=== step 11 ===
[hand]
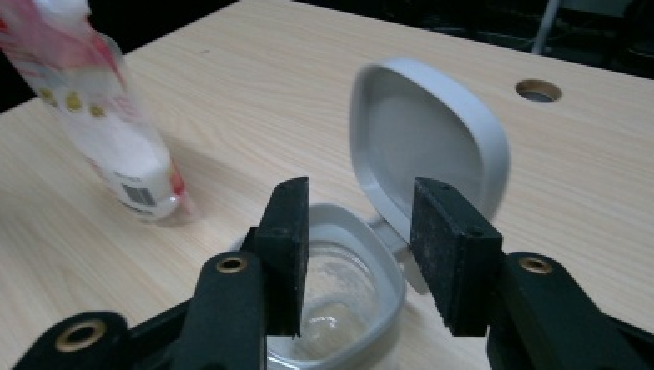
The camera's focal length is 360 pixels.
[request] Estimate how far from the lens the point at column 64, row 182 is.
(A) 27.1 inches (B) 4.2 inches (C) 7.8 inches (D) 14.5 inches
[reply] D
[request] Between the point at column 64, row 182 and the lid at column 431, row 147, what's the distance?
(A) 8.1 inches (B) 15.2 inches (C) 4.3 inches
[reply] B
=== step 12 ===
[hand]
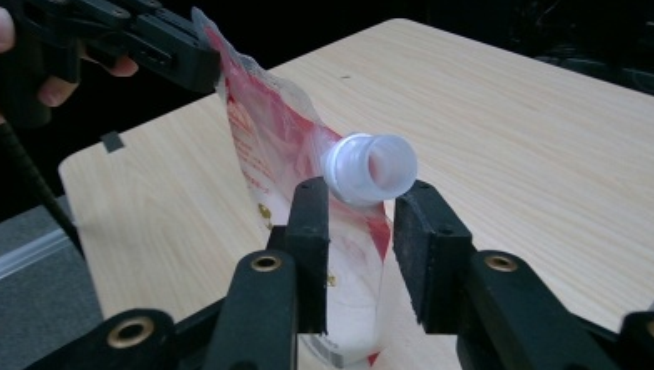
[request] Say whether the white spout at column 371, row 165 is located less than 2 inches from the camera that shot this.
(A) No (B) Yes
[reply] A
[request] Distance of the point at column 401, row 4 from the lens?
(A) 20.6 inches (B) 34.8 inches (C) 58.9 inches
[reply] C
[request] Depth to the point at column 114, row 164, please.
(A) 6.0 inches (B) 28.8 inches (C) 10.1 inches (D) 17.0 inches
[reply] D
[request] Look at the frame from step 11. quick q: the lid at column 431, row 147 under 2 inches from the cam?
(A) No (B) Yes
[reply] A
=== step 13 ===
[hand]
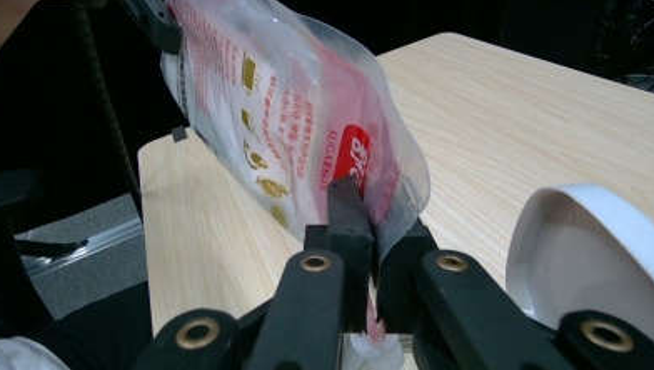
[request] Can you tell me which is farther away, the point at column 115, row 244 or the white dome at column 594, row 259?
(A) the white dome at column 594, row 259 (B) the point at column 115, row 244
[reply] B
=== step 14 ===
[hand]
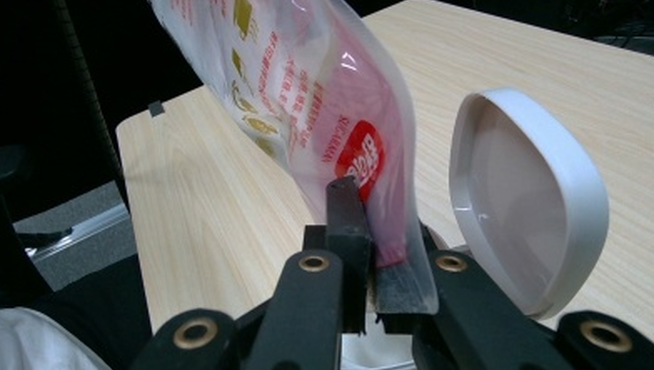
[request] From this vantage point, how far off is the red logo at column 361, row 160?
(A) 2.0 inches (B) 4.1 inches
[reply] B
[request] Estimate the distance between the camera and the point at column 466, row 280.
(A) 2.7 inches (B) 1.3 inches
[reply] A
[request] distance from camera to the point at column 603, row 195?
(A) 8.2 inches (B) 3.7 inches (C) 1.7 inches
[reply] B
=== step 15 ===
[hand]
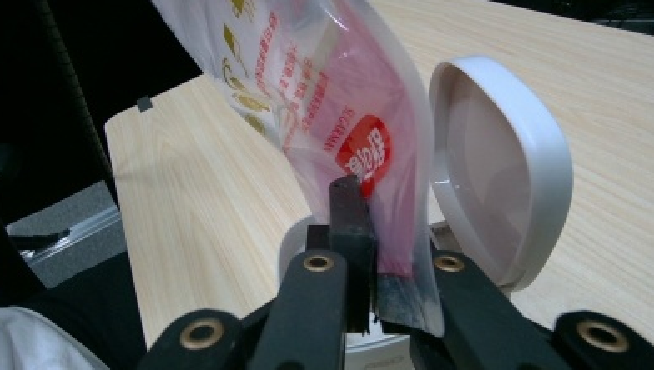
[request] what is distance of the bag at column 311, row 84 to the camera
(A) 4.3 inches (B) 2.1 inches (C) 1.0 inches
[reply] A
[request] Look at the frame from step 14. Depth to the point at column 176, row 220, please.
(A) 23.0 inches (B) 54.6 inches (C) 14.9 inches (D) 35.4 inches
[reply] C
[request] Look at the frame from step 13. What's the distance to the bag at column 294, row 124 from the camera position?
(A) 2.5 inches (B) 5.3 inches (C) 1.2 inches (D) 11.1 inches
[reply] B
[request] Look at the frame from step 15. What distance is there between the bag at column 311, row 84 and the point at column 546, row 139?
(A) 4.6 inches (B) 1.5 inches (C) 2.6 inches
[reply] C
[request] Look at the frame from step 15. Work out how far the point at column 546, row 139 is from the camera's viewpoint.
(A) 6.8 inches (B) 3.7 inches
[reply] B
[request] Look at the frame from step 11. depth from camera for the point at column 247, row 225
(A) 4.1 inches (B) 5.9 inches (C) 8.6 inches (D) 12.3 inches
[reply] D
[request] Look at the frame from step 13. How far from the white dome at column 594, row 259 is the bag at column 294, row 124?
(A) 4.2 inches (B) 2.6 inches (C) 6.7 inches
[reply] A
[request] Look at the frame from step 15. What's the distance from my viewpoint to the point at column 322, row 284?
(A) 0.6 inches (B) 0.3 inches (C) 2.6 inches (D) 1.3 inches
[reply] C
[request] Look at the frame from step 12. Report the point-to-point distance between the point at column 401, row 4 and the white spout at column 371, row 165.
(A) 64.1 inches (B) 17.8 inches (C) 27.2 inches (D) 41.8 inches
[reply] A
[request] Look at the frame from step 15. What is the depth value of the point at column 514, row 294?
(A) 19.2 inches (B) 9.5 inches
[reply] B
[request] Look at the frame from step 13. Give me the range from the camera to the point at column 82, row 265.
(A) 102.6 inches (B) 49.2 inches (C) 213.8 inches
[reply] B
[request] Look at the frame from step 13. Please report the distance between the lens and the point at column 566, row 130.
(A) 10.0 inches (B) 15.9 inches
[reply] B
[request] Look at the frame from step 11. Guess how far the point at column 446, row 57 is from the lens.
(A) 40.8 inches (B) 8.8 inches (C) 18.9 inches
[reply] C
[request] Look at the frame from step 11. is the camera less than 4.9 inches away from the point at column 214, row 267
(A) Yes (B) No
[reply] A
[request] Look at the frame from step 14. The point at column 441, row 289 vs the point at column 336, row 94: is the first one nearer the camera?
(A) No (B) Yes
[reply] B
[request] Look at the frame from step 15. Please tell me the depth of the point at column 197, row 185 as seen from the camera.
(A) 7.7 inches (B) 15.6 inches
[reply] B
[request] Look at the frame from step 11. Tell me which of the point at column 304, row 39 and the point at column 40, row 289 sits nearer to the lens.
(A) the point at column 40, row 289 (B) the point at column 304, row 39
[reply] A
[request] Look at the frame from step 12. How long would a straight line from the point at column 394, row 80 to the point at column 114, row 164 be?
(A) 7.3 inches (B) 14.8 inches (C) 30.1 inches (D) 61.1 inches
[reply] B
